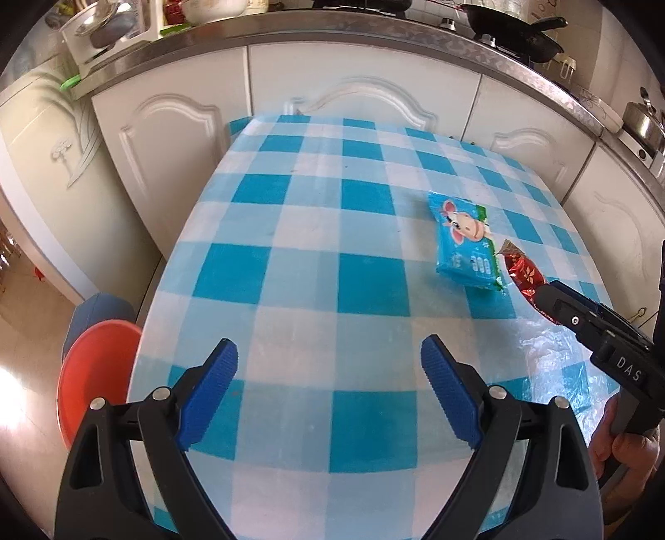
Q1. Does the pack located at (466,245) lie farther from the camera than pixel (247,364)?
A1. yes

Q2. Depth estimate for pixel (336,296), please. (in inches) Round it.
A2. approx. 7 in

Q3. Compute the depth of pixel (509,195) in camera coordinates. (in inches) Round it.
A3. approx. 12 in

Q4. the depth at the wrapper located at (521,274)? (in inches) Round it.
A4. approx. 6 in

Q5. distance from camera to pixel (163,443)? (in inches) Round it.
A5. approx. 2 in

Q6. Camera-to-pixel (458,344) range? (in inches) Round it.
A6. approx. 7 in

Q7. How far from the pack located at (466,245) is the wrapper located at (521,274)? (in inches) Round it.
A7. approx. 3 in

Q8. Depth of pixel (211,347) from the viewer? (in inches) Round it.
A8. approx. 6 in

